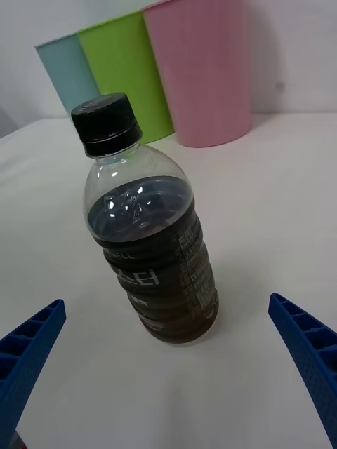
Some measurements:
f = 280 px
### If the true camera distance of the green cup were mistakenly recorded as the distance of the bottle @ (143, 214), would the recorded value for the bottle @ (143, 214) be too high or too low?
too high

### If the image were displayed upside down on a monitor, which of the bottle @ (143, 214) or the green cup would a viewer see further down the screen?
the green cup

